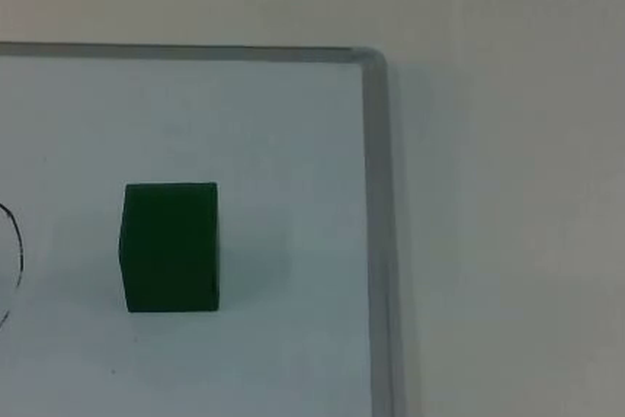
<question>the green cube near (167,243) how wide
No need to be exact.</question>
<answer>Approximately 49 millimetres.</answer>
<question>What is the depth value of the green cube near (167,243)? No need to be exact.</question>
<answer>Close to 436 millimetres.</answer>
